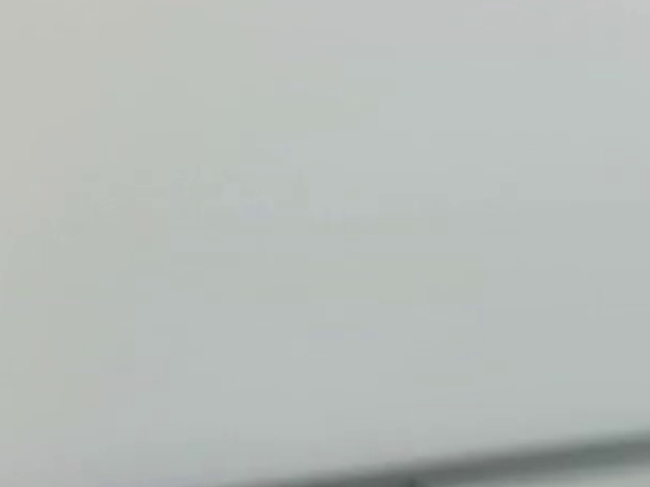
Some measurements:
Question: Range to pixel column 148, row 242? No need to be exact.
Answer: 46 centimetres.

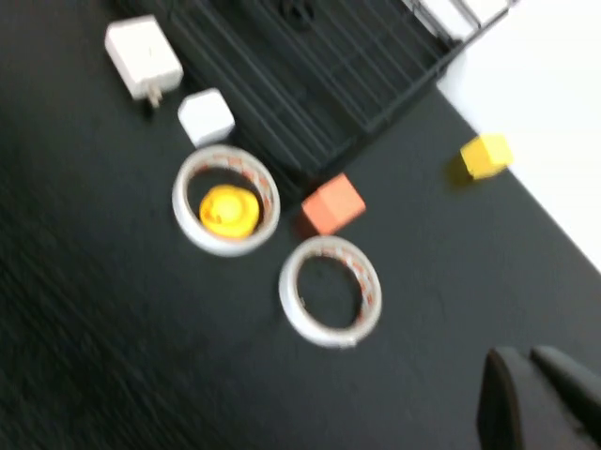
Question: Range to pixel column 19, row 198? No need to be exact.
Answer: 43 centimetres.

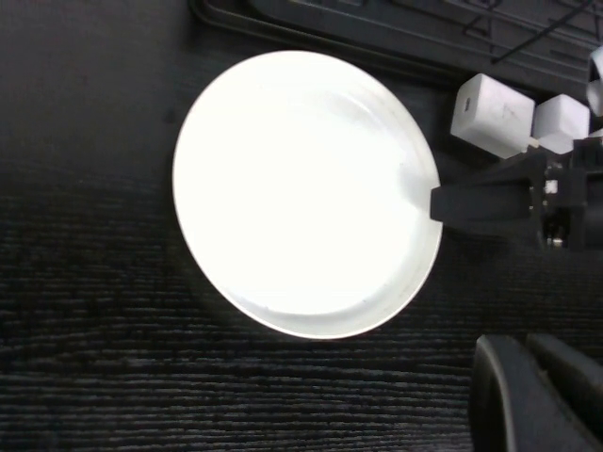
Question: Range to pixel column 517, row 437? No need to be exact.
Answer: 8 centimetres.

